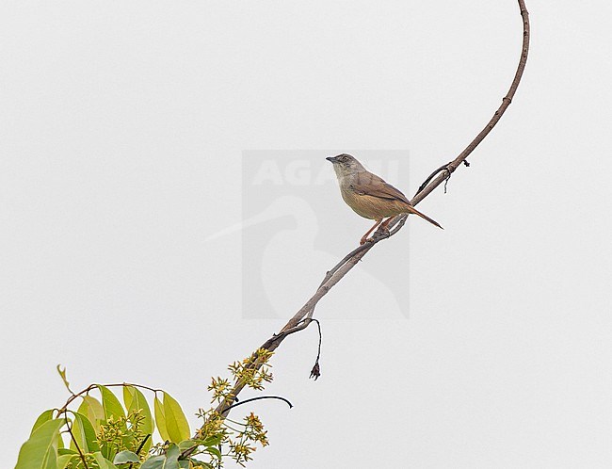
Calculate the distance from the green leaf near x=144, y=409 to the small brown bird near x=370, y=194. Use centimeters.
Looks like 34.4 cm.
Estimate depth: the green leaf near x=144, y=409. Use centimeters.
The camera is 83.2 cm from the green leaf near x=144, y=409.
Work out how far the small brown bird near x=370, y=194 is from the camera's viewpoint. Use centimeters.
Looks like 106.6 cm.
